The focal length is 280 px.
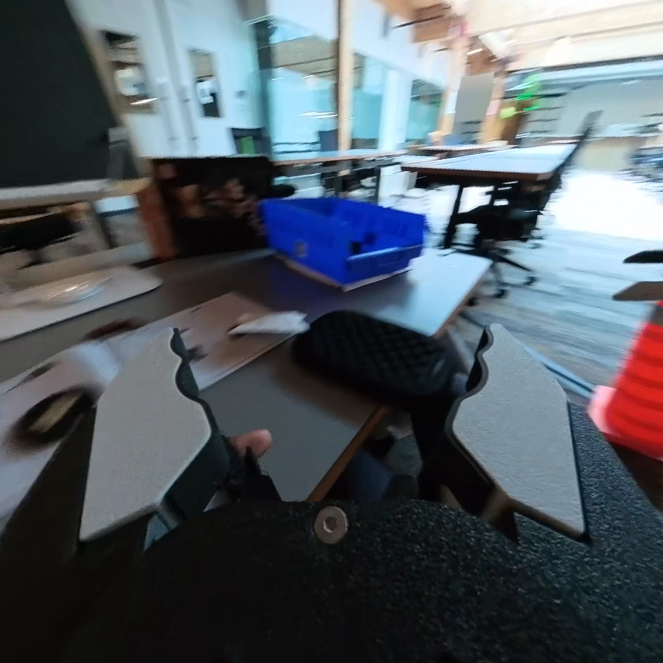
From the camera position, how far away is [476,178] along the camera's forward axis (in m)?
1.49

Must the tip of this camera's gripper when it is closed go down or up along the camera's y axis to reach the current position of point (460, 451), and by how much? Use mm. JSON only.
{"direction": "down", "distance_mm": 37}

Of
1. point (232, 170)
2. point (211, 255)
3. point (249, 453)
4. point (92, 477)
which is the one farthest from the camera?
point (211, 255)

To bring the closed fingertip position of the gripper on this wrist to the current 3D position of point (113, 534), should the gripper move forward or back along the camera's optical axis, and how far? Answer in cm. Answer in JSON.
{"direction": "back", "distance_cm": 9.1}

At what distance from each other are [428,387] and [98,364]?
14.15 inches

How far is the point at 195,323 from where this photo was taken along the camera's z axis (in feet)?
1.30

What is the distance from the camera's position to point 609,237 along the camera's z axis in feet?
10.09

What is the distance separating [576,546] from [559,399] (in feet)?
0.13

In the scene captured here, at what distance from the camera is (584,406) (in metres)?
1.12

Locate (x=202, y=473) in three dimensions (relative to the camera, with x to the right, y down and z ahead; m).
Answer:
(-0.031, 0.034, 0.066)

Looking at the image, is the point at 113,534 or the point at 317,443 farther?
the point at 317,443

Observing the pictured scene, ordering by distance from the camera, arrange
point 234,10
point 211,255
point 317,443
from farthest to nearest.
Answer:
point 234,10
point 211,255
point 317,443

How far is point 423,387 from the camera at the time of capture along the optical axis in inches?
10.61

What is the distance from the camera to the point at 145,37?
358.2 cm

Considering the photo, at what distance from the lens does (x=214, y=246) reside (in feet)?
2.11

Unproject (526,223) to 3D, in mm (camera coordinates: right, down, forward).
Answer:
(1210, -668, 1726)

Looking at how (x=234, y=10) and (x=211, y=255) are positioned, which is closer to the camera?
(x=211, y=255)

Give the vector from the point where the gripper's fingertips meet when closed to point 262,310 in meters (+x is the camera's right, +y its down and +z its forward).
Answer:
(-0.107, -0.024, 0.283)

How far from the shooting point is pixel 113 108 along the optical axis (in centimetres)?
42.1

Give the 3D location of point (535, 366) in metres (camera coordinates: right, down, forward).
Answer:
(0.066, 0.011, 0.090)

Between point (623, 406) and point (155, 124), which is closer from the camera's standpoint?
point (623, 406)

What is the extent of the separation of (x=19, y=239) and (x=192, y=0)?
4.62 m

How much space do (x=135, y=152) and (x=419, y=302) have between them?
0.52 meters

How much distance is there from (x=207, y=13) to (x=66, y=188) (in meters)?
5.88

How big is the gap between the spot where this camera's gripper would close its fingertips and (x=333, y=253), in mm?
340

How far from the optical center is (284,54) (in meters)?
4.64

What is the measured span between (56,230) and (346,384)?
233.2 centimetres
